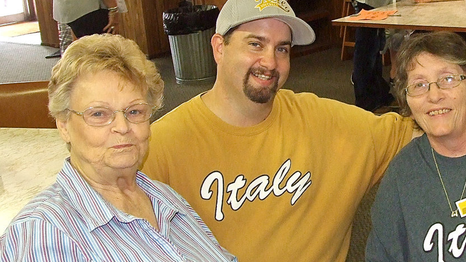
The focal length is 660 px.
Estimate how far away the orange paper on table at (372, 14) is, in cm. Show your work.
Edge pixels: (352, 15), (394, 14)
Real size ≈ 27.9 cm
Size in the image = sqrt((394 - 352)^2 + (15 - 14)^2) = 42 px
Distance from the camera = focal length * real size / size in the image = 660 * 27.9 / 42 = 438.4 cm
